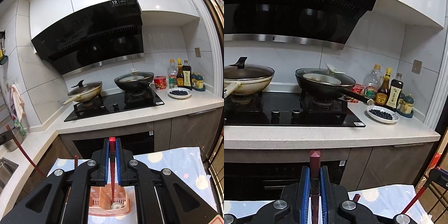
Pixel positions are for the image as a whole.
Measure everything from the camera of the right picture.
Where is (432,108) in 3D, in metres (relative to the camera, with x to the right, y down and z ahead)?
(0.633, -0.030, 1.014)

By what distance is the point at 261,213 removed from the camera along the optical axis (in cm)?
6.0

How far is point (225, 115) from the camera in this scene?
0.657 m

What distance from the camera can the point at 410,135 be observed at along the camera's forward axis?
86.5 centimetres

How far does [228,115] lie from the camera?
0.659 metres

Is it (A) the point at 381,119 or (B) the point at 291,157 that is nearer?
(B) the point at 291,157

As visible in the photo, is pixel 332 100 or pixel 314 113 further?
pixel 332 100

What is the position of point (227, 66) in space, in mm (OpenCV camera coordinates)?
(-518, -232, 712)

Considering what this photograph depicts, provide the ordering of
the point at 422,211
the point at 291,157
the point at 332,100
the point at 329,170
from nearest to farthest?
the point at 422,211
the point at 291,157
the point at 329,170
the point at 332,100

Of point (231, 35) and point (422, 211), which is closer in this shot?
point (422, 211)

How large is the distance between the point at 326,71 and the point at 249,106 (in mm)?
424

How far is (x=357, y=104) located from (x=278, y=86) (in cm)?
52.1

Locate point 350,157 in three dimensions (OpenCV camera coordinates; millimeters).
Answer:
(69, 204, 772)

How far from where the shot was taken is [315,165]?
0.108 metres

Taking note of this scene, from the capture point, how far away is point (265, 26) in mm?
829

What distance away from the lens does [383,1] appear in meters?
0.809

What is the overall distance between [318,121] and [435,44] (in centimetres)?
92.9

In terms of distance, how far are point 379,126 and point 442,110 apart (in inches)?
18.65

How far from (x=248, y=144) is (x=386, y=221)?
597mm

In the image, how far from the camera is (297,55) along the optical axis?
1053 mm

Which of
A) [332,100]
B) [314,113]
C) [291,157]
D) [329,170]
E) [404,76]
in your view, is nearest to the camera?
[291,157]

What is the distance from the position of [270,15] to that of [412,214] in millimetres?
1085

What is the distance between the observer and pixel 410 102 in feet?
3.663
